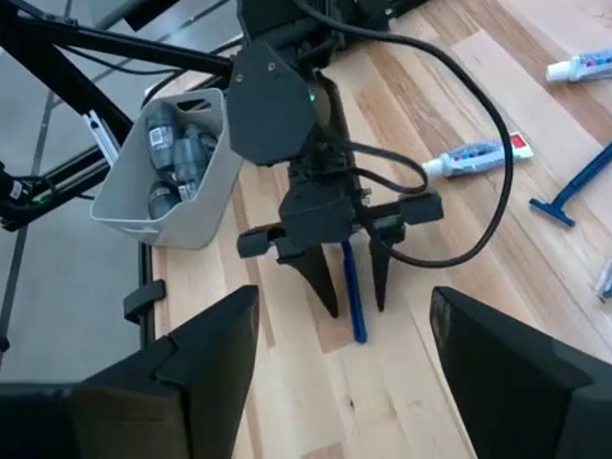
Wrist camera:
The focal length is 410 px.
Cutting the print down the middle and keeping only the right piece, would you still have most of the white lid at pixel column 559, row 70?
Answer:
yes
Relative to the gripper in the camera image, which side does the white lid occupy, left or right?
Answer:
right
